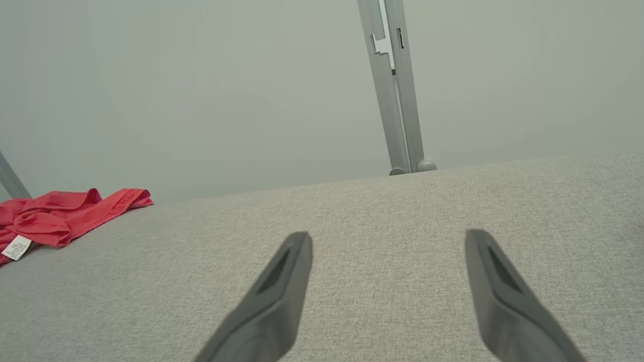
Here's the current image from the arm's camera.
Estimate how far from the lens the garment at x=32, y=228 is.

Around 55.3 centimeters

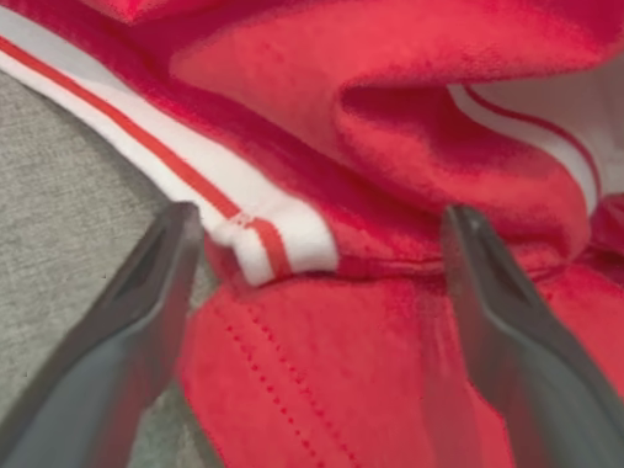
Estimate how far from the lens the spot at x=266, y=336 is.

Around 11.0 centimeters

